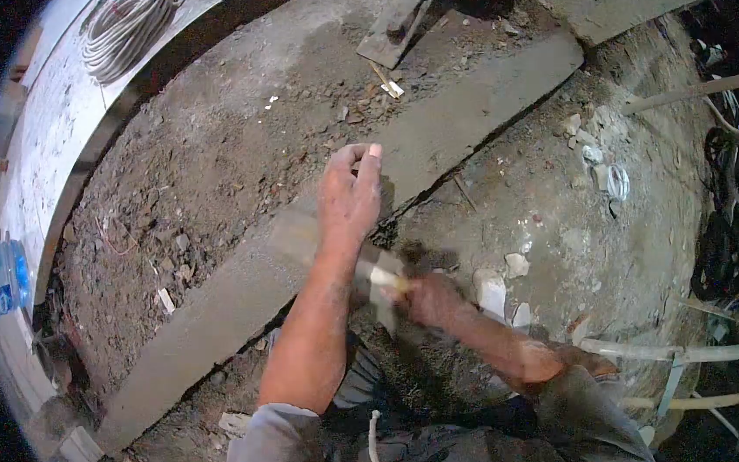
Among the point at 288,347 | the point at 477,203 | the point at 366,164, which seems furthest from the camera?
the point at 477,203

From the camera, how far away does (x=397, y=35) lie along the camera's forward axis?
53.3 centimetres

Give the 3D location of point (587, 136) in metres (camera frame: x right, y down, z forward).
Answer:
(0.733, -0.334, 0.644)

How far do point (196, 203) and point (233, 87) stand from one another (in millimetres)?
300

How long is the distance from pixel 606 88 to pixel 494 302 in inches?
41.43

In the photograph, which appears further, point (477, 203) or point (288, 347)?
point (477, 203)

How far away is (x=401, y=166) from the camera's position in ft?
1.597

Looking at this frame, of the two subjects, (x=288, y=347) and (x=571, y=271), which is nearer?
(x=288, y=347)

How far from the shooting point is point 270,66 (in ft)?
1.780

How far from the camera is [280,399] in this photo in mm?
244

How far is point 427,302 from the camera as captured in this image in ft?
1.223

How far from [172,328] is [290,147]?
564mm

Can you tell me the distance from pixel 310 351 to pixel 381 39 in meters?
0.670

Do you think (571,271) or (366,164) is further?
(571,271)

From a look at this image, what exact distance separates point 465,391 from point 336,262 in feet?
0.784

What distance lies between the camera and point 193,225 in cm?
54.9

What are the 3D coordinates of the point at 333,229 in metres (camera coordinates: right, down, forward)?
(-0.036, -0.001, 0.267)

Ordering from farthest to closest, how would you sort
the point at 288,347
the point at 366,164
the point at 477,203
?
1. the point at 477,203
2. the point at 366,164
3. the point at 288,347

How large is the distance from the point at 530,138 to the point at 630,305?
3.233 feet

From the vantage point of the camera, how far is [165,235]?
0.528m

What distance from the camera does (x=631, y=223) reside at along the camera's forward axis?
729 mm

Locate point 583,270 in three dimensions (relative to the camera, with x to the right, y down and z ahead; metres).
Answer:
(0.728, 0.129, 0.694)

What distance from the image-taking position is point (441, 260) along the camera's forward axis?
64.0 cm
